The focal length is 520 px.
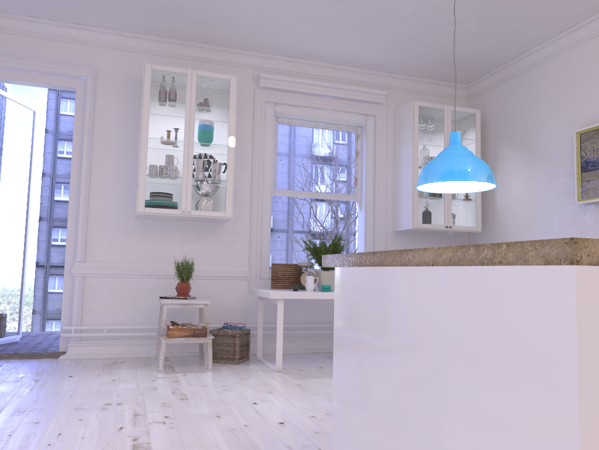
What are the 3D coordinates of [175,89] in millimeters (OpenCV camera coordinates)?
(-1080, -1183, 4530)

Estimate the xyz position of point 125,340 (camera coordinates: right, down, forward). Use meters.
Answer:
(-1.55, 1.02, 4.61)

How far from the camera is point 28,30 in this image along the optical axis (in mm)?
4557

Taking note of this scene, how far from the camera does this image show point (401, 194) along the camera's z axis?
212 inches

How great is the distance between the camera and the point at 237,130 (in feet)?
16.7

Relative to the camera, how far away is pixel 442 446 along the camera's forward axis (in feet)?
3.79

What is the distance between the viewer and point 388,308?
1429 millimetres

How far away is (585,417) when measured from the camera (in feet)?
2.68

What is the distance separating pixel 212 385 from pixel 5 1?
3.52 meters

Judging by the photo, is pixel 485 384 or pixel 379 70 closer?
pixel 485 384

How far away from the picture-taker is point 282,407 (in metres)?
2.99

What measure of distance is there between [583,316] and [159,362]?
11.8 feet

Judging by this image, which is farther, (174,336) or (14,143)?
(14,143)

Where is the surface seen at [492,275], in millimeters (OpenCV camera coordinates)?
(382, 100, 1024)

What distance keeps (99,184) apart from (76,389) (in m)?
1.98

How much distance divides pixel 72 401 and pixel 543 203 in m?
4.16

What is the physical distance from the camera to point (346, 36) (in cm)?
473

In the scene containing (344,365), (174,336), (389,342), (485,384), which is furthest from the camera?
(174,336)

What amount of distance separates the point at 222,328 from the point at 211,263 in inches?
25.3

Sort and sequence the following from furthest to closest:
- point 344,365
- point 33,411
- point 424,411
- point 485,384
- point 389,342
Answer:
point 33,411 → point 344,365 → point 389,342 → point 424,411 → point 485,384

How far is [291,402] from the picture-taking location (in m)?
3.11

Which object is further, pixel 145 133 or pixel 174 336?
pixel 145 133

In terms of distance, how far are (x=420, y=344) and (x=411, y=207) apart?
403 centimetres
